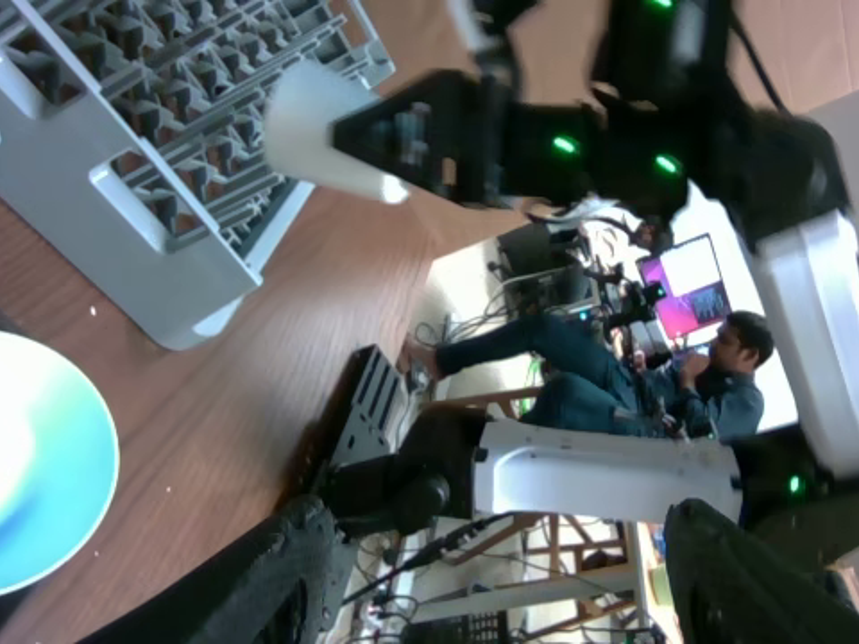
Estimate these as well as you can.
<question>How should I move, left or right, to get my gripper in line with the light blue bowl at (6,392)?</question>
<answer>Left.</answer>
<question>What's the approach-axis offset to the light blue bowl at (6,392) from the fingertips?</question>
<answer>17.6 centimetres.</answer>
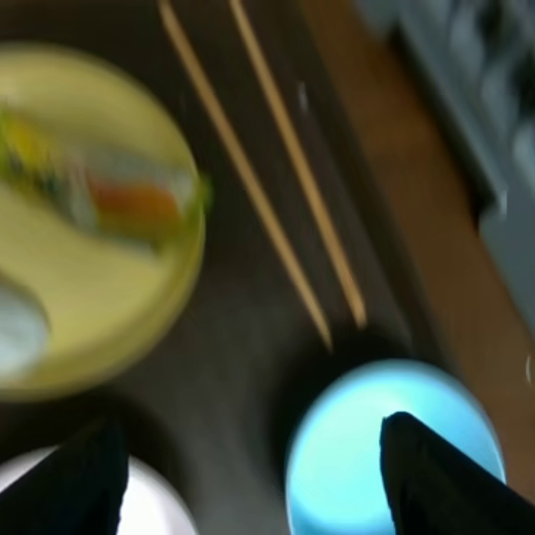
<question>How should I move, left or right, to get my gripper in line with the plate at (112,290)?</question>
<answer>Left.</answer>
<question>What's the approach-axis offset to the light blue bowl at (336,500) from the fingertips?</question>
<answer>11.7 centimetres.</answer>
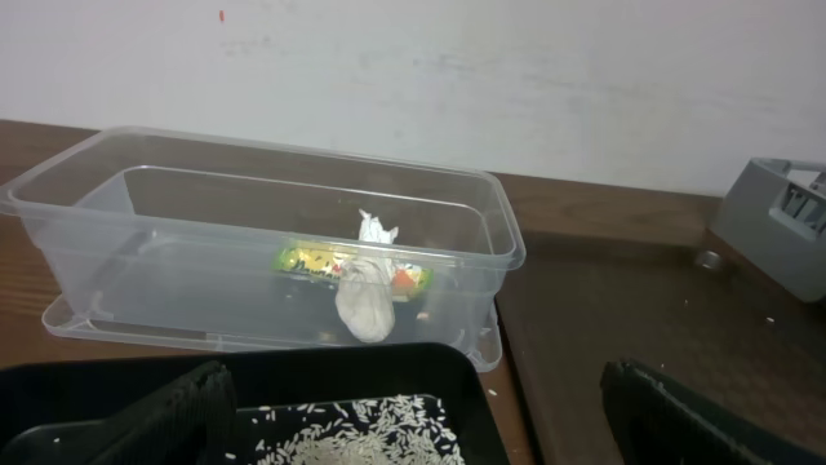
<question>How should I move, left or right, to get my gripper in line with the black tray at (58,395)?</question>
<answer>Left.</answer>
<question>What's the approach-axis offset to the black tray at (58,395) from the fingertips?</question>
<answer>9.3 centimetres.</answer>
